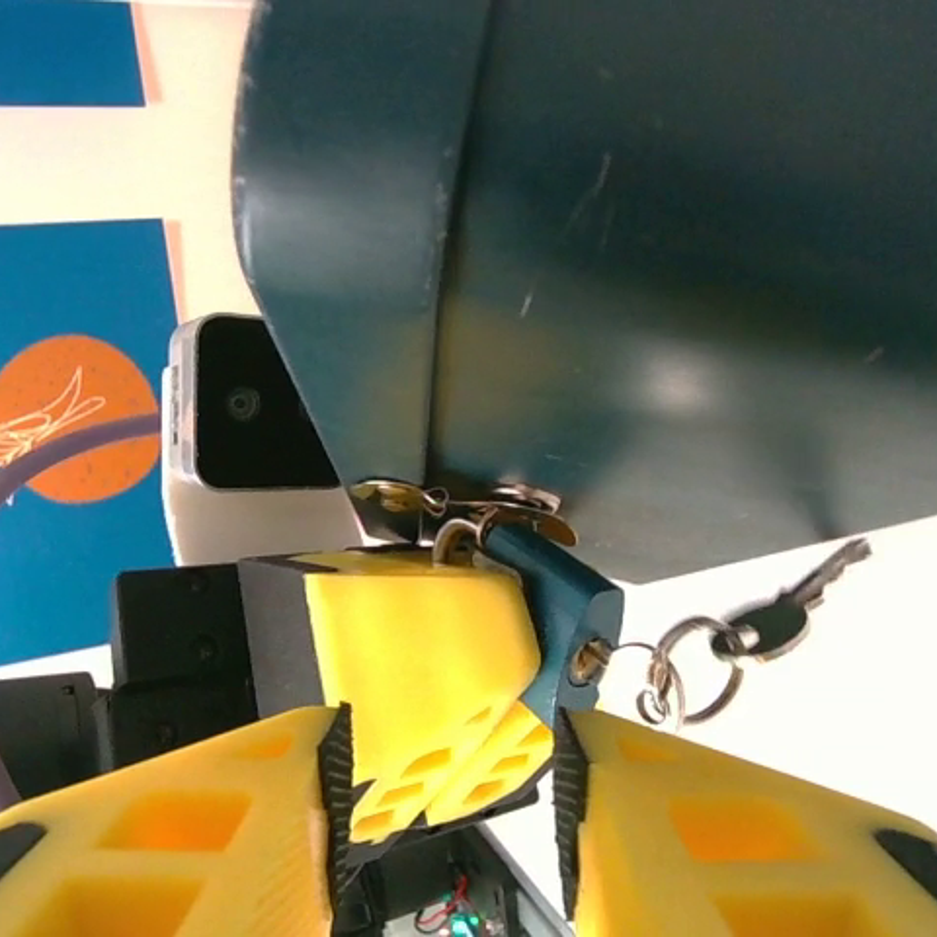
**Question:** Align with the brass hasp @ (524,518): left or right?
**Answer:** right

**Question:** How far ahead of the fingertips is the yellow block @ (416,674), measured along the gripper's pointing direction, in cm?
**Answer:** 2.0 centimeters

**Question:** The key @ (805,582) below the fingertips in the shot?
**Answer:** no

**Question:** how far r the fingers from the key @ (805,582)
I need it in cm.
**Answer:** 16.0 centimeters

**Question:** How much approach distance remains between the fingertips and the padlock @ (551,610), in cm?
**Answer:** 2.4 centimeters

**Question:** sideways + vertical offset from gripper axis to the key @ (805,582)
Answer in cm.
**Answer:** 10.1 centimeters right, 5.5 centimeters down

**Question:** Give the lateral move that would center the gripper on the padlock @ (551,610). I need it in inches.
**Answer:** 0.6 inches right

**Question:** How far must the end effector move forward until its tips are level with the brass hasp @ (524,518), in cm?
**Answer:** 3.9 centimeters

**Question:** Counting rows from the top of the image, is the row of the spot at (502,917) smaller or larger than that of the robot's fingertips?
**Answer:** larger

